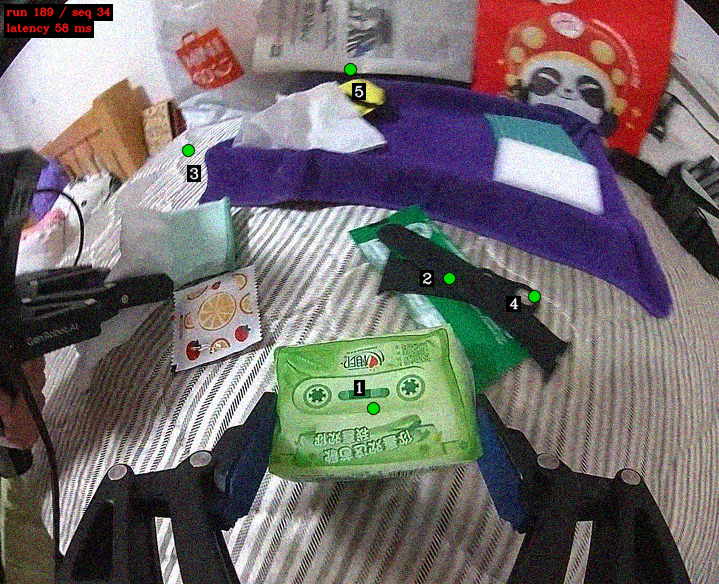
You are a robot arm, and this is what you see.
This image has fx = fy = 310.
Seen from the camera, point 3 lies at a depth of 35.6 cm.
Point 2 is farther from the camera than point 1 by 6.9 cm.
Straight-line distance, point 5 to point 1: 39.3 cm.
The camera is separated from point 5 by 32.0 cm.
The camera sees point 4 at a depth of 16.1 cm.
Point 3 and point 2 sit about 39.8 cm from each other.
